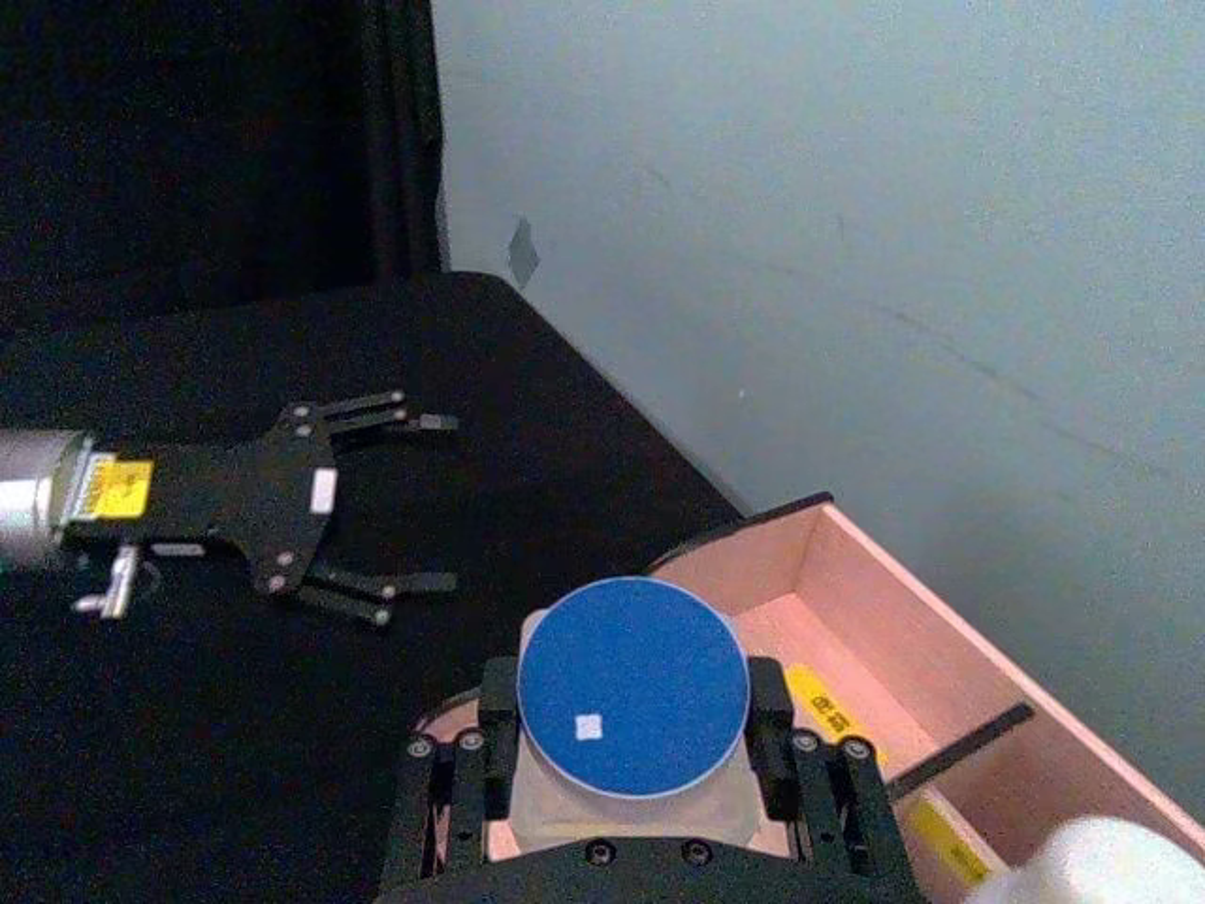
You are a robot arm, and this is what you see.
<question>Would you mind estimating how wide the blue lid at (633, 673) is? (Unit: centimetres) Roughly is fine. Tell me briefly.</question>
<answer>The width across the blue lid at (633, 673) works out to 5 centimetres.</answer>
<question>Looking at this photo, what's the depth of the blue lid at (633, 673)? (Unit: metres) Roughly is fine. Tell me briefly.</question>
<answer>The distance between the lens and the blue lid at (633, 673) is 0.15 metres.</answer>
